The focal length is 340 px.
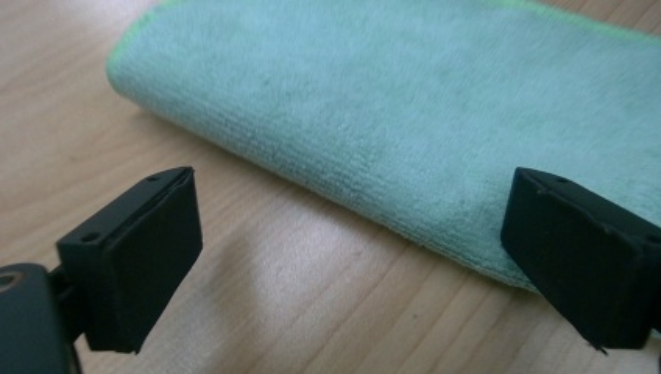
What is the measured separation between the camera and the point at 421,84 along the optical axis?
0.124 m

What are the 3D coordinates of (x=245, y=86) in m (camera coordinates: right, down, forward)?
(-0.030, -0.036, 0.120)

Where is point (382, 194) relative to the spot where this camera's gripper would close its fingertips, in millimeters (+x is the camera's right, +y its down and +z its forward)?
(7, 0, -1)

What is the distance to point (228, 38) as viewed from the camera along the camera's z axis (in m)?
0.130

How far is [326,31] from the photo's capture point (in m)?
0.140

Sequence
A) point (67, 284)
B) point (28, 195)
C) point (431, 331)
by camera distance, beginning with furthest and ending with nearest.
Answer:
1. point (28, 195)
2. point (431, 331)
3. point (67, 284)

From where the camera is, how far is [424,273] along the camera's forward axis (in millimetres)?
109

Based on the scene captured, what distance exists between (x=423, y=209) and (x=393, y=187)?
0.012 metres

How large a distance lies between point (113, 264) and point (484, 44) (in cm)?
14.9

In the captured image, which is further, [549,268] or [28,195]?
[28,195]

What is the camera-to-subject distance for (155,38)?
12.3 centimetres

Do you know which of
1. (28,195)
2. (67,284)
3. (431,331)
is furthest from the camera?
(28,195)

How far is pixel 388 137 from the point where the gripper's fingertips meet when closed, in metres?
0.023

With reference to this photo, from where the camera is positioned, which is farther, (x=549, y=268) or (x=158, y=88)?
(x=158, y=88)

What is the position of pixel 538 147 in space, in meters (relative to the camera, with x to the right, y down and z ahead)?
(0.067, -0.013, 0.108)

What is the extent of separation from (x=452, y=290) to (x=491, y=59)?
3.53 inches

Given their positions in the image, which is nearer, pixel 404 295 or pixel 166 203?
pixel 166 203

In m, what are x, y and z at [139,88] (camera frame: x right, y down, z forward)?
(-0.069, -0.036, 0.121)

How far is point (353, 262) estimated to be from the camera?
0.111 meters

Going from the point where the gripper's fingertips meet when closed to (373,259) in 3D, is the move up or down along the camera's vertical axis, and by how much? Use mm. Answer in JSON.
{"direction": "down", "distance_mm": 22}

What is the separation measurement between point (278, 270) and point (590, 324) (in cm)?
8.1

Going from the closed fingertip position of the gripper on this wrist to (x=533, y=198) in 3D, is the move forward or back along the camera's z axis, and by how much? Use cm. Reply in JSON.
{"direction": "back", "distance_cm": 3.1}

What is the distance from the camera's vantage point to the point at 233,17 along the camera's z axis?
0.135m

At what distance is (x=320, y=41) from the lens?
137 millimetres

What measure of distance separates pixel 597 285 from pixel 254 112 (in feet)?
0.338

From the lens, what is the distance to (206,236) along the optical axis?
11.6cm

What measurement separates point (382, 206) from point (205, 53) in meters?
0.085
